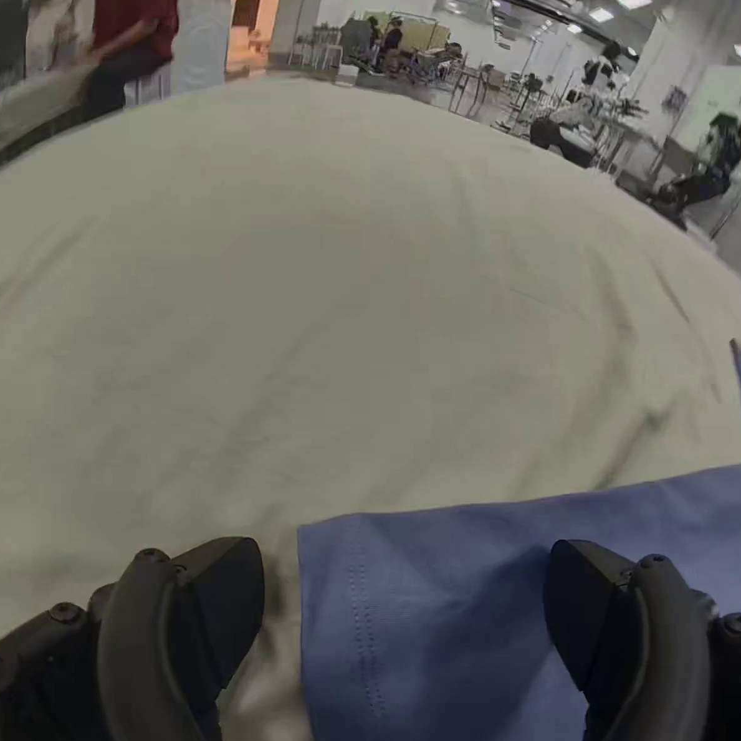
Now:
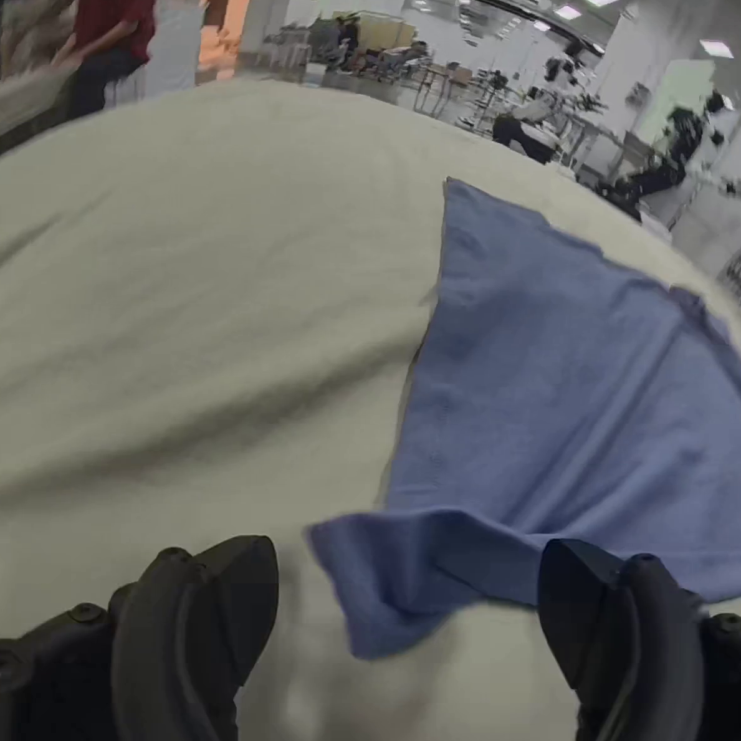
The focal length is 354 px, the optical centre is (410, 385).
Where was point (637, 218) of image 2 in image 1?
[681, 227]
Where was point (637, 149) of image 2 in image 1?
[679, 155]
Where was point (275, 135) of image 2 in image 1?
[288, 137]
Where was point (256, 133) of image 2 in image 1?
[264, 134]
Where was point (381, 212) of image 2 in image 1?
[431, 255]
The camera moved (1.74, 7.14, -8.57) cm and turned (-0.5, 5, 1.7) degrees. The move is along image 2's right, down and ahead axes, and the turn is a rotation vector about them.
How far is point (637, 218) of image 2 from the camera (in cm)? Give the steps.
In image 1: (681, 227)
Lens distortion: too large to triangulate
Depth by eye: about 200.8 cm
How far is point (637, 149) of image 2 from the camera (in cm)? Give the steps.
In image 1: (679, 155)
Lens distortion: too large to triangulate
Depth by eye: about 252.3 cm
